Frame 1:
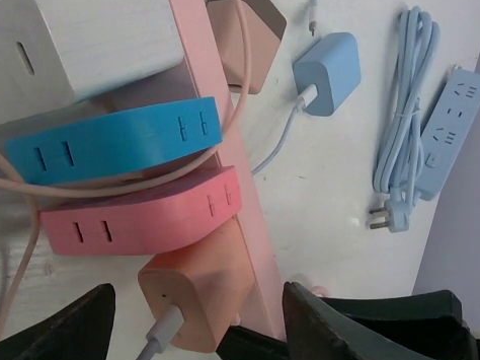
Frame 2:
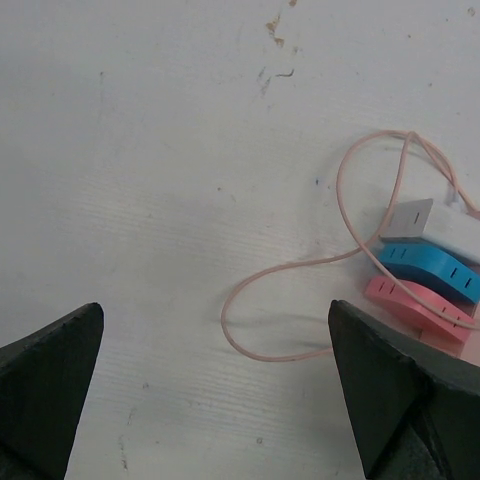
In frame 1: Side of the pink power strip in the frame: left.
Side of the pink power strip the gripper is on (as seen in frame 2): left
